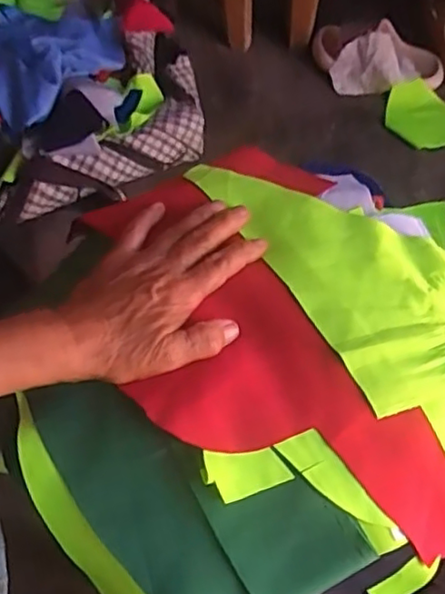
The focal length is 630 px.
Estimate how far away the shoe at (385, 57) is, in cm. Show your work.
Edges: (317, 65), (435, 54)
Actual span across the line of sight ≈ 20.5 cm
Span in the image = √((435 - 317)² + (65 - 54)²) = 119 px
Depth = focal length · actual span / span in the image = 630 · 20.5 / 119 = 108.5 cm
